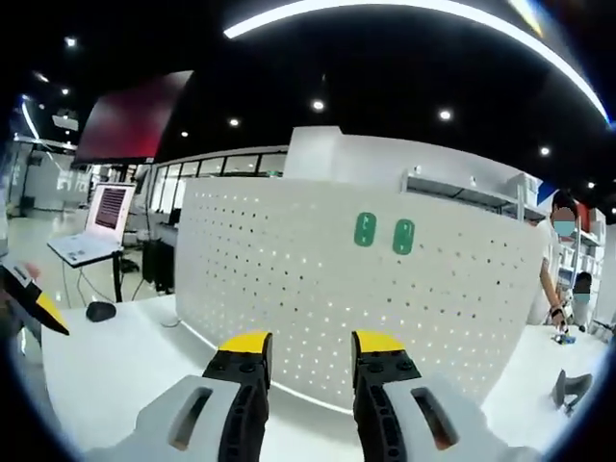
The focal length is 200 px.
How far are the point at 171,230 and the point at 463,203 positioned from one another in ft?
12.502

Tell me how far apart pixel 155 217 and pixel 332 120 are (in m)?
4.635

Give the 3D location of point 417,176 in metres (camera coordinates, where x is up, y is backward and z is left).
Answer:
(0.641, -1.841, -1.100)

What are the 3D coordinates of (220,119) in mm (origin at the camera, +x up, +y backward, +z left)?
(2279, -3150, 1736)

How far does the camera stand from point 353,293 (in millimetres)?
262

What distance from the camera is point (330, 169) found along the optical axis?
2593 mm

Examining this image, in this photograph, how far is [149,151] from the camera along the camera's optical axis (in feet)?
1.406

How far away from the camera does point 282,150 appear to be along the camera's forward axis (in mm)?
3653

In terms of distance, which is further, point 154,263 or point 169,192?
point 169,192

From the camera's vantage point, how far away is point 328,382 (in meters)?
0.271

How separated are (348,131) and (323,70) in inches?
42.24

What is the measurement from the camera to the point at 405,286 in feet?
0.773

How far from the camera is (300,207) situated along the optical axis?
29.4 centimetres

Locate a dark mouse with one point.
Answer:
(99, 311)

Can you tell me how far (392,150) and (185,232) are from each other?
2794 millimetres

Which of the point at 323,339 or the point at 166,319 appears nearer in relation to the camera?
the point at 323,339

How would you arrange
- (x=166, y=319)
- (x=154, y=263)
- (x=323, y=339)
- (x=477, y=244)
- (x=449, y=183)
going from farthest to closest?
1. (x=154, y=263)
2. (x=449, y=183)
3. (x=166, y=319)
4. (x=323, y=339)
5. (x=477, y=244)

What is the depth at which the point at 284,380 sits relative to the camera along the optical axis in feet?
0.992
